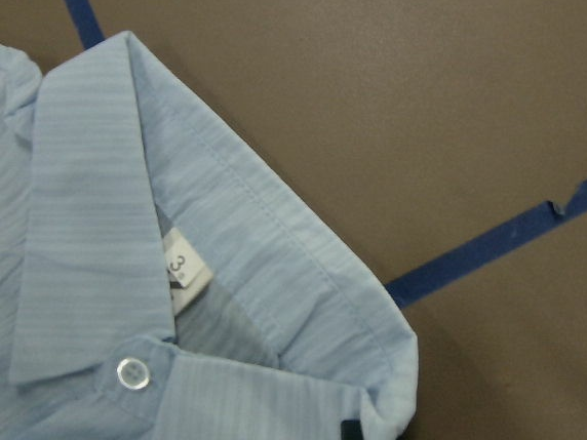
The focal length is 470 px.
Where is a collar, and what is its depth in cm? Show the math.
Position in the image: (94, 283)
Edge pixels: (61, 65), (93, 365)
Apparent size = √((93 - 61)² + (365 - 65)²) = 302 px
True size ≈ 11.7 cm
Distance = focal length · true size / apparent size = 470 · 11.7 / 302 = 18.2 cm
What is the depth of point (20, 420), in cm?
16.2
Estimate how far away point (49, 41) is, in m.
0.210
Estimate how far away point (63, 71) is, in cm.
18.9
